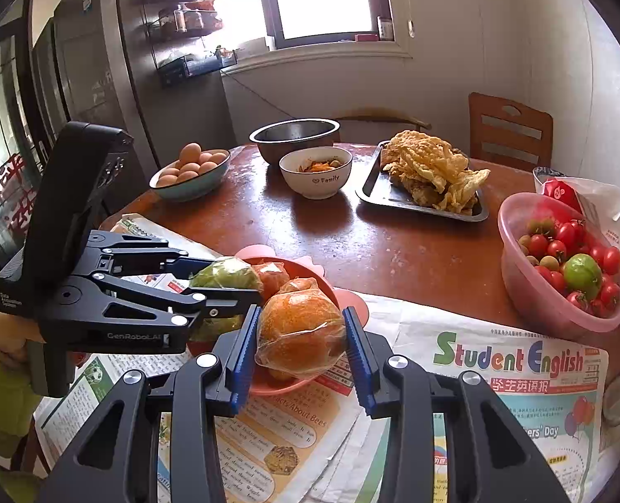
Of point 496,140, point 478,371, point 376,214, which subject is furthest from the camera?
point 496,140

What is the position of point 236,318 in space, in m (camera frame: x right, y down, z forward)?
(-0.054, 0.049, 0.176)

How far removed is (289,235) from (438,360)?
23.4 cm

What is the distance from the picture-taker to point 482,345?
175 millimetres

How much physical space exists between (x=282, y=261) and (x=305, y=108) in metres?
1.069

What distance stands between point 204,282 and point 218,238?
0.199 metres

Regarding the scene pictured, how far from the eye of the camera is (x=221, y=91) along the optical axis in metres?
1.013

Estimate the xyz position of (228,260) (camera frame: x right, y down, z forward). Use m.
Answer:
(-0.058, 0.006, 0.175)

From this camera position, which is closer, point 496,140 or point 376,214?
point 376,214

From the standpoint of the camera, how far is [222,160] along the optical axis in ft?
1.574

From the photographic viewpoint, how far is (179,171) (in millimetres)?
480

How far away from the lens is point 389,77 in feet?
2.901

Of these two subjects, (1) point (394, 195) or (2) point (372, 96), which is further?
(2) point (372, 96)

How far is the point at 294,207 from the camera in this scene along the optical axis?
38.4 centimetres

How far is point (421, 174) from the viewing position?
12.83 inches

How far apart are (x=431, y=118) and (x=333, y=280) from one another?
3.514 ft

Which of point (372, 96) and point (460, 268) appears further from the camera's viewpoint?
point (372, 96)

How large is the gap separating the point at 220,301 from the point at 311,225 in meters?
0.218

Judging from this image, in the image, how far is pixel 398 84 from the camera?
2.934ft

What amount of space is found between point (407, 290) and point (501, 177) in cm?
40.4

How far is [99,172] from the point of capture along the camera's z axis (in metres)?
0.082

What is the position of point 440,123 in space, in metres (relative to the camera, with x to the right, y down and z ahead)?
(0.603, -0.585, 0.946)

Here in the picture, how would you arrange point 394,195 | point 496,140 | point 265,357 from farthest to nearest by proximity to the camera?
point 496,140 > point 394,195 > point 265,357
